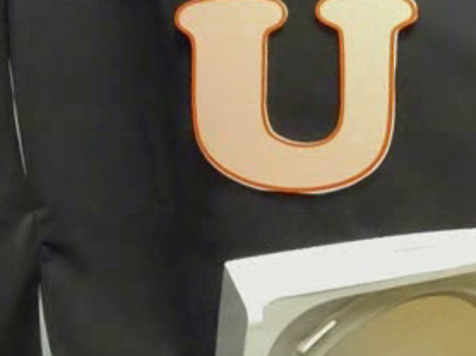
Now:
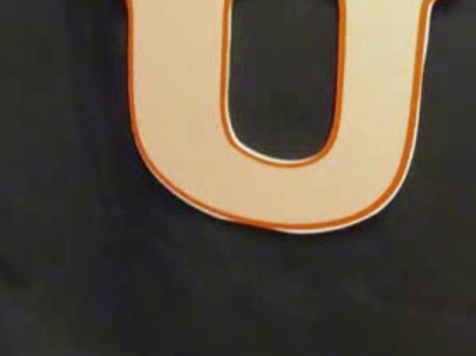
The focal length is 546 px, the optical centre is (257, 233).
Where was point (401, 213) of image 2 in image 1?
[388, 170]
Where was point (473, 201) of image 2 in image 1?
[434, 157]
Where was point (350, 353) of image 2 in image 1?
hidden
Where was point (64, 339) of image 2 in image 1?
[129, 304]
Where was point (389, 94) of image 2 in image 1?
[373, 92]
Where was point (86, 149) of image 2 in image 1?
[154, 147]
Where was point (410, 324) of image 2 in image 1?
hidden
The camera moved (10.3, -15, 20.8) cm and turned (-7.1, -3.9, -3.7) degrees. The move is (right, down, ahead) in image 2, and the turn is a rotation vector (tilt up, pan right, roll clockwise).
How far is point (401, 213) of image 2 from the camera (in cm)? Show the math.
In image 1: (388, 170)
Lens distortion: too large to triangulate
Depth: about 48.0 cm
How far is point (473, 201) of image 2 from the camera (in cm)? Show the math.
In image 1: (434, 157)
Lens distortion: too large to triangulate
Depth: about 45.3 cm
